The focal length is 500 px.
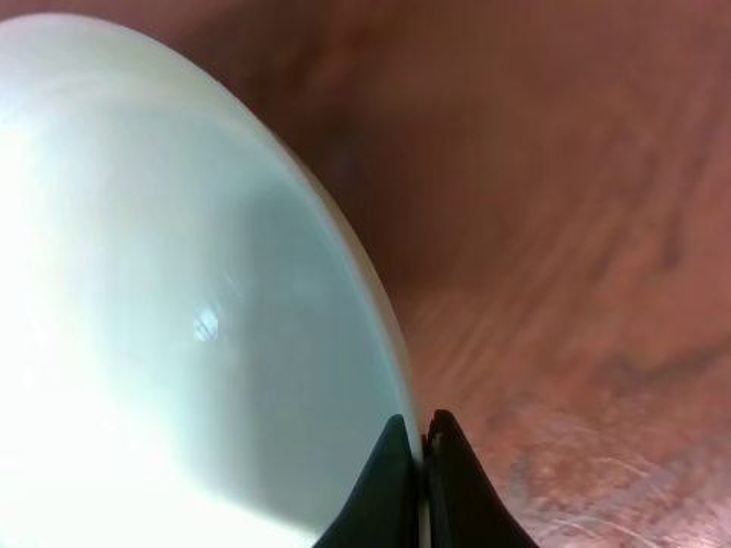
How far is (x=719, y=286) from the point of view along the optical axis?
18.2 centimetres

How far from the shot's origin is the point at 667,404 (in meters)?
0.185

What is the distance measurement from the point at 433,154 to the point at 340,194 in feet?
0.154

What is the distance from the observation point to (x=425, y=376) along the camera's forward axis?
0.216 meters

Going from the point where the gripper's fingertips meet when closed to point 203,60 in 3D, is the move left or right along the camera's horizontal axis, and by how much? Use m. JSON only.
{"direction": "left", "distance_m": 0.091}

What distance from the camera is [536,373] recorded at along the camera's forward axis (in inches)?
7.91

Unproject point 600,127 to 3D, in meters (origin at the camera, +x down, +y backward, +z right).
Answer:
(-0.062, -0.200, 0.099)

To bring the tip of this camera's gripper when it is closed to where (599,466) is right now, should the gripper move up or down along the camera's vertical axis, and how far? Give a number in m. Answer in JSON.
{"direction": "down", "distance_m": 0.043}

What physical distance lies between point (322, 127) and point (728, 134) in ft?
0.575

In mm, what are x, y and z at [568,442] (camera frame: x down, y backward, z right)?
(69, -195, 83)

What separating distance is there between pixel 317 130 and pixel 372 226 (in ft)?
0.181

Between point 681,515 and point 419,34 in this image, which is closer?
point 681,515

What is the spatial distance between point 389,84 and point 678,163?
0.427 ft

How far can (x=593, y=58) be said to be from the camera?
0.202 metres

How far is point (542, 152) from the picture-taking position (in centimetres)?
20.7

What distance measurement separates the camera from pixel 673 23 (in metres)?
0.194

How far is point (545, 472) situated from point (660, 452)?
45mm

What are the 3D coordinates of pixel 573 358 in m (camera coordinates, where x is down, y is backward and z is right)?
(0.035, -0.197, 0.086)

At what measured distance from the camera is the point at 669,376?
0.185m

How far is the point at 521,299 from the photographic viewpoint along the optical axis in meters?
0.206

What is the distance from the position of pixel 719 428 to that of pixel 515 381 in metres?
0.079

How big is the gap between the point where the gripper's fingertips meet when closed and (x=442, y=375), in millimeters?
122

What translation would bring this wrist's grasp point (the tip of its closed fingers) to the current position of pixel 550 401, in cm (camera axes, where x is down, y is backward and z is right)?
(1.8, -10.4, 6.8)

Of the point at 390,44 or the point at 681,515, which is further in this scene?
the point at 390,44
